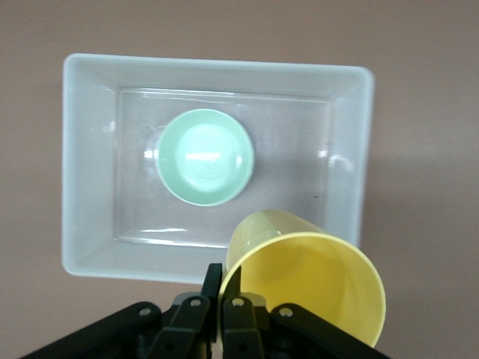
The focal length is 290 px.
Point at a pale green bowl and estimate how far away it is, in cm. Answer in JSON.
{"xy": [205, 160], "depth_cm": 40.6}
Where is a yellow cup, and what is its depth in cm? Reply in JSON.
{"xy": [292, 262], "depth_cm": 21.8}
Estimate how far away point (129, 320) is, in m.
0.104
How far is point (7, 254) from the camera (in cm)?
42.2
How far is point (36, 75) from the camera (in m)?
0.402
